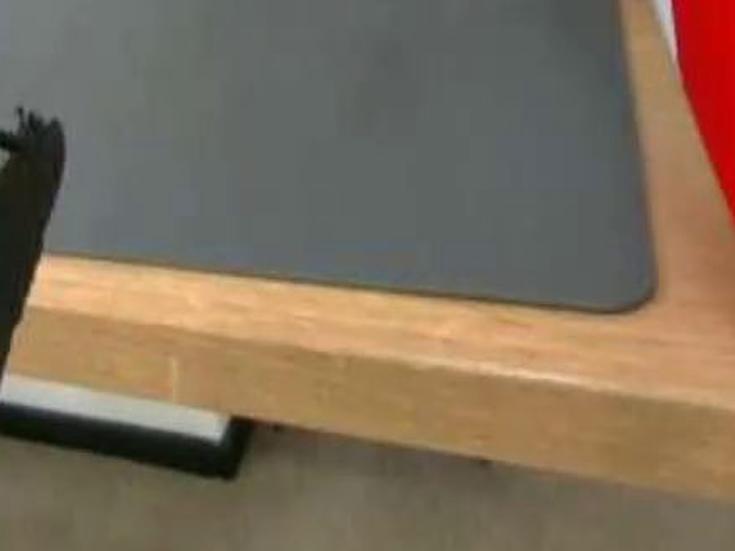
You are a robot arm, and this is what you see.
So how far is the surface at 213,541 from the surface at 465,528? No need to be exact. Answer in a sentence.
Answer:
The surface at 213,541 and the surface at 465,528 are 0.35 meters apart.
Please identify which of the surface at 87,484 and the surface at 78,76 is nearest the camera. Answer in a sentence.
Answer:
Checking the surface at 87,484 against the surface at 78,76, the one with less depth is the surface at 78,76.
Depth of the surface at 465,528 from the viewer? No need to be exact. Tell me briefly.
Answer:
The surface at 465,528 sits 1.19 meters from the camera.
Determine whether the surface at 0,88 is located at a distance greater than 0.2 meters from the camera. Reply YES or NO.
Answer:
YES
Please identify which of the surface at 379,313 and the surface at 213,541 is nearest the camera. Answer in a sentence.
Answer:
From the camera's viewpoint, the closer of the surface at 379,313 and the surface at 213,541 is the surface at 379,313.
